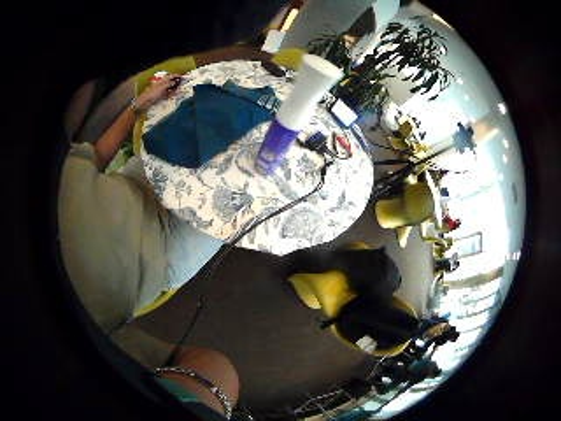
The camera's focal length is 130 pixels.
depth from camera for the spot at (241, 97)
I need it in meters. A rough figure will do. Approximately 0.30 m.
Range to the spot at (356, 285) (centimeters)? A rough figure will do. 63 cm from the camera.
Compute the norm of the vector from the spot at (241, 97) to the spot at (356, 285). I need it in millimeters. ~1002 mm
